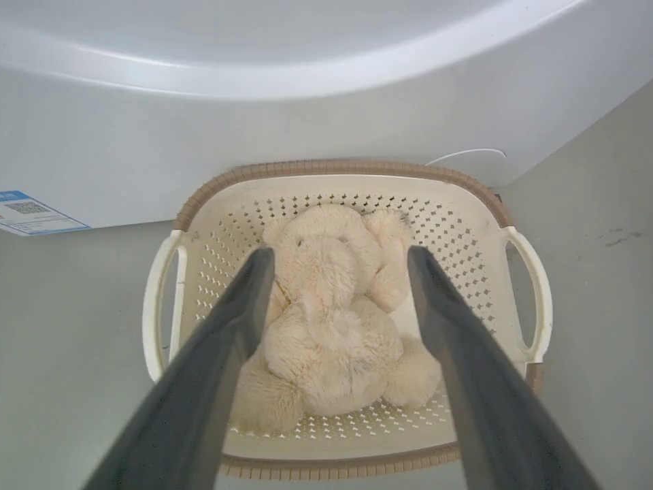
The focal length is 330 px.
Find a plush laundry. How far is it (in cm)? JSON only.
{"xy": [328, 319], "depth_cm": 27.1}
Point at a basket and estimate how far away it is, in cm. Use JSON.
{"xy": [341, 167], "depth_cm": 30.2}
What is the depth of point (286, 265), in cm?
31.8
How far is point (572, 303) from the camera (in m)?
0.449
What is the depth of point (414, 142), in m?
0.296
